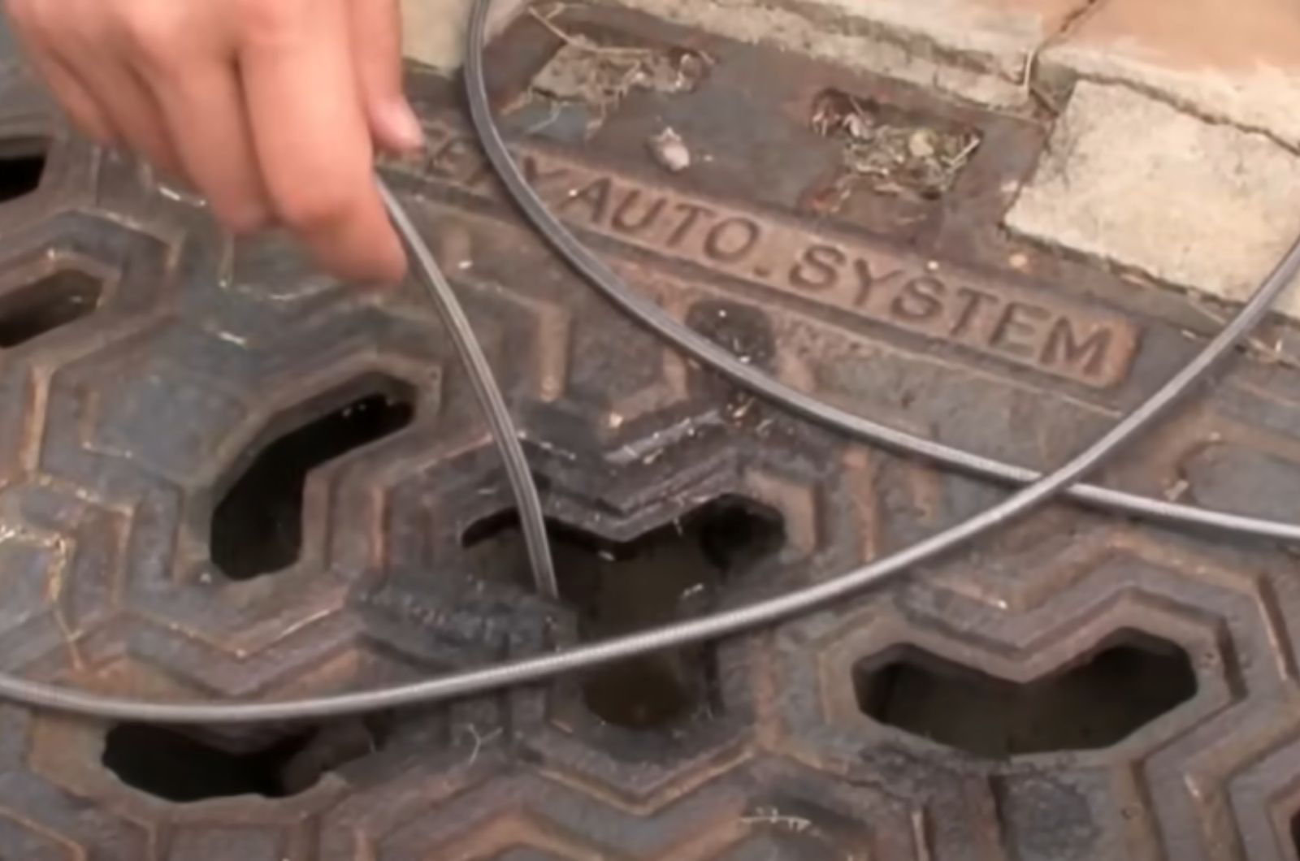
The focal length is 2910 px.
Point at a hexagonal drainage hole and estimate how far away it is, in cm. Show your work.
Position in the image: (1027, 707)
Edge pixels: (858, 704), (1193, 691)
Span in the image = sqrt((1193 - 858)^2 + (704 - 691)^2) = 335 px
Real span ≈ 7.2 cm
Distance from the camera = focal length * real span / span in the image = 2910 * 7.2 / 335 = 62.5 cm
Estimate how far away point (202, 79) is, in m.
0.469
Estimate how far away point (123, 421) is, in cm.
63.6
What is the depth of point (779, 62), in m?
0.706
